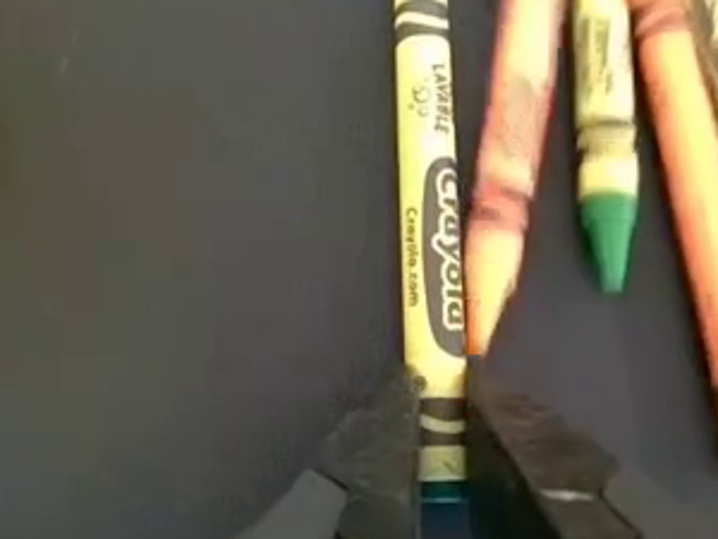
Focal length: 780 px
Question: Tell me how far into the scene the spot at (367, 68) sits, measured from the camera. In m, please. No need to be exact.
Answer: Approx. 0.12 meters

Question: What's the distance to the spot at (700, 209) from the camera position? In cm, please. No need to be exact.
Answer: Approx. 11 centimeters

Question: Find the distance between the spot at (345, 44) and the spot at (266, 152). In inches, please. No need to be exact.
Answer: Approx. 1 inch

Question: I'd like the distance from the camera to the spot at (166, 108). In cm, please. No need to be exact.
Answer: Approx. 12 centimeters

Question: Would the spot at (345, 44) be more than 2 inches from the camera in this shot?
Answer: Yep

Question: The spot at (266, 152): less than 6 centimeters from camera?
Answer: Nope

